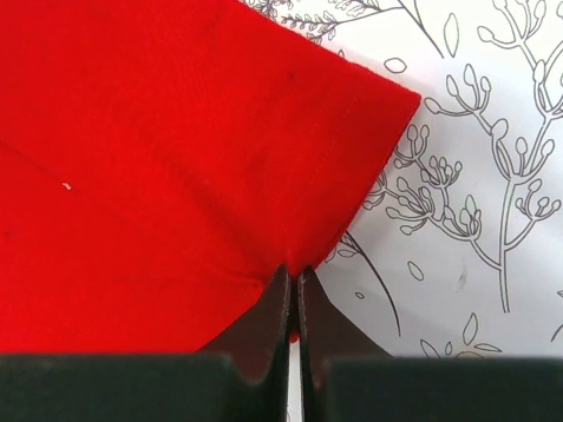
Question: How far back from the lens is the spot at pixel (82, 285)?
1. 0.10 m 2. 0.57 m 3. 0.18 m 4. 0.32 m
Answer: 3

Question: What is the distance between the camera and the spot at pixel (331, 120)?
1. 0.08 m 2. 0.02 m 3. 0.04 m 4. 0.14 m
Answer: 4

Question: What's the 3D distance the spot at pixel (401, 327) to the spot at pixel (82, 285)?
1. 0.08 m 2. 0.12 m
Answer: 2

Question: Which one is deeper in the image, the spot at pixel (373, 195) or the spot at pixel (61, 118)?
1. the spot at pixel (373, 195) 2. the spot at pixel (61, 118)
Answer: 2

